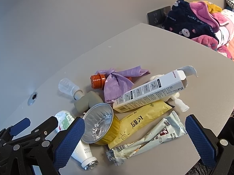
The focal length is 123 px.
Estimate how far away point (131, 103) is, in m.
0.228
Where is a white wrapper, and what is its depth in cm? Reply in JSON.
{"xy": [146, 140], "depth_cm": 19.5}
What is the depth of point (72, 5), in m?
0.325
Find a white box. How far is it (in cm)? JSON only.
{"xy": [151, 91], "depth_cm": 21.2}
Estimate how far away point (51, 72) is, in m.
0.409
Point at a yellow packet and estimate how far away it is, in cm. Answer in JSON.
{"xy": [140, 121], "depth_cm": 21.4}
